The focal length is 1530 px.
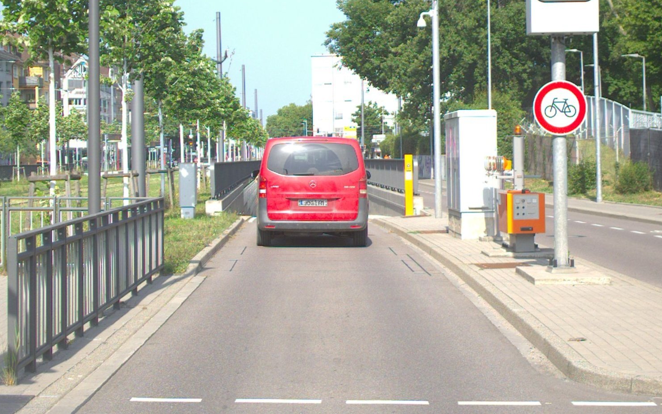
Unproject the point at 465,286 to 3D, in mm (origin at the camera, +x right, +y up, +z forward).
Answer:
(1544, -913, 17649)

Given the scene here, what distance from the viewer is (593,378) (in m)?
10.1

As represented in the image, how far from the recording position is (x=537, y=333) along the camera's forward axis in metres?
12.7

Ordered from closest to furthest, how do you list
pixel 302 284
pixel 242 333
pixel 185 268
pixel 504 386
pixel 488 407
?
pixel 488 407 → pixel 504 386 → pixel 242 333 → pixel 302 284 → pixel 185 268

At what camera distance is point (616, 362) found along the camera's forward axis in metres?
10.6

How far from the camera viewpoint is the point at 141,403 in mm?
9400

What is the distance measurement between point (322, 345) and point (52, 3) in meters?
10.5

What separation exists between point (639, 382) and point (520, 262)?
9.98m

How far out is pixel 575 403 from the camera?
31.1ft

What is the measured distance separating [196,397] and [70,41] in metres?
12.7

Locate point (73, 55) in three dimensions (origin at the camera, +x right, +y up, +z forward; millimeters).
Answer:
(-3722, 2168, 22042)

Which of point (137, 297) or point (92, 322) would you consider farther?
point (137, 297)

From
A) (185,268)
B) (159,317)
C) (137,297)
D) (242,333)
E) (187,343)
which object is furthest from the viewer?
(185,268)

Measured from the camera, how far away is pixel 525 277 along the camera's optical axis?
17300 mm

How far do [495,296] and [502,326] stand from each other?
2.78m

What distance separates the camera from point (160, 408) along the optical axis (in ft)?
29.8

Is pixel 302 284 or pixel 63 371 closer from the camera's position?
pixel 63 371

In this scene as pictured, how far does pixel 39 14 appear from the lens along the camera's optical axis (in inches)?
832

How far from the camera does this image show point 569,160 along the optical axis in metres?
65.6

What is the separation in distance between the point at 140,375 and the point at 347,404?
173 centimetres

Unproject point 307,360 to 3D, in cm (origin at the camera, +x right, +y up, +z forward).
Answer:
(-18, -113, 1137)

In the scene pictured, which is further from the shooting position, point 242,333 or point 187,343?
point 242,333

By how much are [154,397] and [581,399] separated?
2.70 meters
